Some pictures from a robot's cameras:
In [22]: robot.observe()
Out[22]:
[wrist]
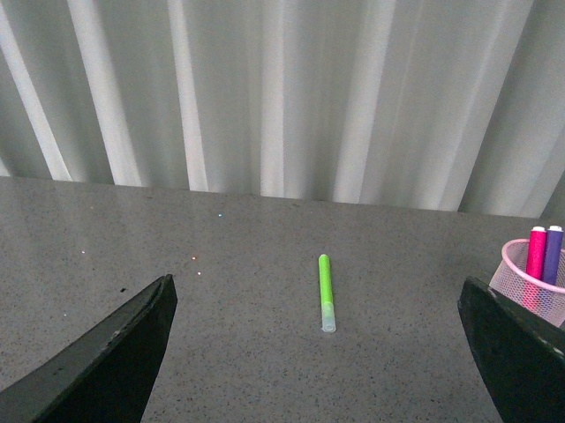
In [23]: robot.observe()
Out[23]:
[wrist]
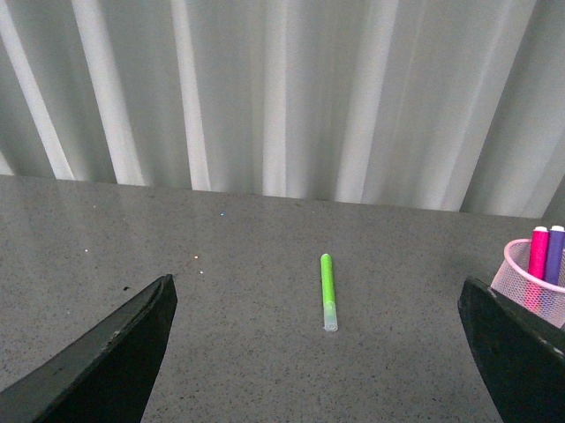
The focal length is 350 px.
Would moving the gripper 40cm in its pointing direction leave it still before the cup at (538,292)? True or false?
False
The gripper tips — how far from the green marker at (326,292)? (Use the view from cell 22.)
Roughly 36.9cm
